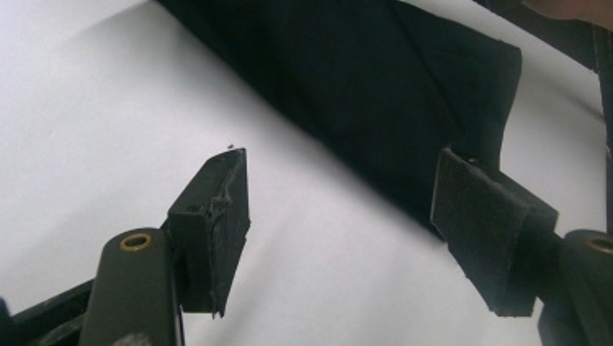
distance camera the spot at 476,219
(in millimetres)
86mm
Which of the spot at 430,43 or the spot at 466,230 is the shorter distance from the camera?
the spot at 466,230
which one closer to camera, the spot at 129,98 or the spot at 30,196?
the spot at 30,196
